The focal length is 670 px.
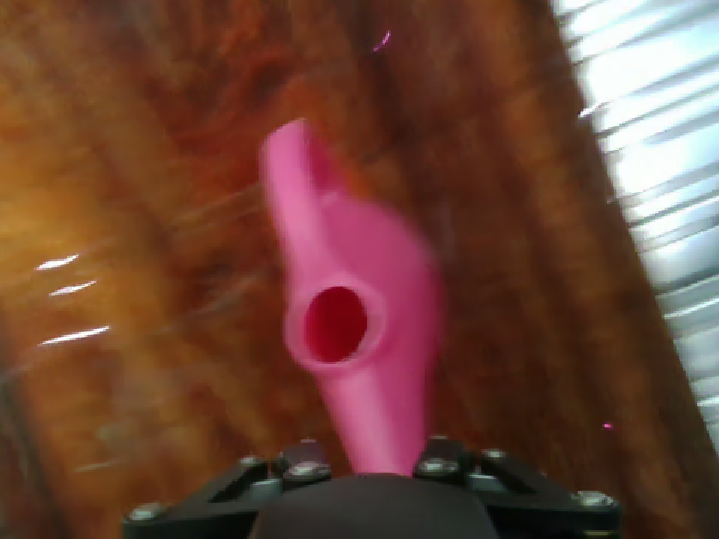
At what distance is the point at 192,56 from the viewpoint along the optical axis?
0.574 metres

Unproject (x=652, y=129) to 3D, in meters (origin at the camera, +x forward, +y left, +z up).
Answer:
(0.551, -0.241, 0.115)

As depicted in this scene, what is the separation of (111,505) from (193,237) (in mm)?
242

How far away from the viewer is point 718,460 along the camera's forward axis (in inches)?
22.08

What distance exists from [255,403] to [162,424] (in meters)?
0.082

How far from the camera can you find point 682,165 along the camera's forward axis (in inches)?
21.68

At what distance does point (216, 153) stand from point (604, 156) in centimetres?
32.4

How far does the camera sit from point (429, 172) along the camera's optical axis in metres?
0.564

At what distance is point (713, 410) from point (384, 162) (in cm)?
34.6

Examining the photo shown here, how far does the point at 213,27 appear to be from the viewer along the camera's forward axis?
0.571 metres

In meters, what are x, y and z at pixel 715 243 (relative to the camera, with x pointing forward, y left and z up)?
(0.553, -0.295, 0.022)

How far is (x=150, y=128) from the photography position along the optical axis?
57.9 centimetres

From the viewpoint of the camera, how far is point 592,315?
1.842 ft

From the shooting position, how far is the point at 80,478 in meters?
0.597

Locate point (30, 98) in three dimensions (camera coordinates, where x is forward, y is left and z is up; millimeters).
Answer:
(586, 278, 145)

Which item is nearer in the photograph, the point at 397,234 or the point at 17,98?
the point at 397,234

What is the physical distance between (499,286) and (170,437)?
1.017 feet

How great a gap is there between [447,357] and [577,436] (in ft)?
0.420

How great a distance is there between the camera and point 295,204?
358 millimetres

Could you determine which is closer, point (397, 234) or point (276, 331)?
point (397, 234)

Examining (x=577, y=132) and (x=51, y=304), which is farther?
(x=51, y=304)
